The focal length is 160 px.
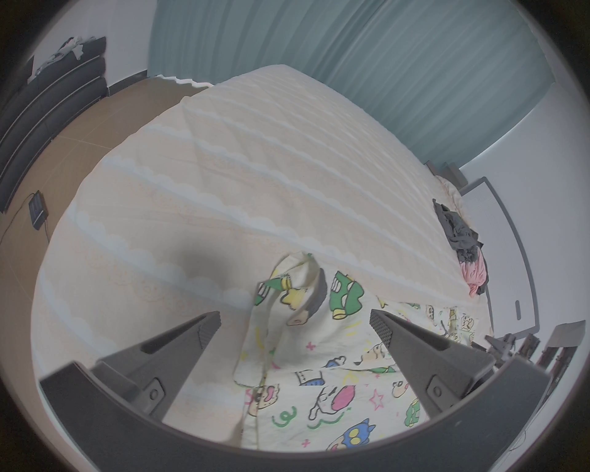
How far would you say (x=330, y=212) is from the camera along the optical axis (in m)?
0.211

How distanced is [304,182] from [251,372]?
22.1cm

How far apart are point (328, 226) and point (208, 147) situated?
183 mm

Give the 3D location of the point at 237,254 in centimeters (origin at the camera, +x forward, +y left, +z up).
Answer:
(13.6, 5.0, -1.7)

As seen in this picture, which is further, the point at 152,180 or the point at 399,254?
the point at 399,254

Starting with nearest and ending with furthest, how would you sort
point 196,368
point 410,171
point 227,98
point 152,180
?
point 196,368 → point 152,180 → point 227,98 → point 410,171

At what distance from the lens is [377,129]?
26.63 inches

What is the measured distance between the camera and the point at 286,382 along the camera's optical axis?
97mm

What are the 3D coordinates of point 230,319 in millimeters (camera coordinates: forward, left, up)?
(111, 50, -65)

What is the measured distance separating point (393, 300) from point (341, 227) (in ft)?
0.426

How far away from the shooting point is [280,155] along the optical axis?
0.220m

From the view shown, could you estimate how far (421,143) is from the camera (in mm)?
1158

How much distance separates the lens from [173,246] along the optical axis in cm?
11.4

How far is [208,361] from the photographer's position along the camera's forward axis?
3.52 inches

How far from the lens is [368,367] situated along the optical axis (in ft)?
0.404

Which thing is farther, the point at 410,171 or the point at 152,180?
the point at 410,171

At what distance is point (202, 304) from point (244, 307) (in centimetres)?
3.3

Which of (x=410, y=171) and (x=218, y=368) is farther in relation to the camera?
(x=410, y=171)

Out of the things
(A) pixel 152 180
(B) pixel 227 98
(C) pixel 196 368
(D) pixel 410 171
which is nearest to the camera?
(C) pixel 196 368

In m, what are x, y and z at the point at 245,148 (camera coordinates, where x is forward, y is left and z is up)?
(0.197, 0.066, 0.119)

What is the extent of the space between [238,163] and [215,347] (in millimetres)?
192

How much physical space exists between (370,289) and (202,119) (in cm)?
34.4

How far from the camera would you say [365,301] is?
154mm
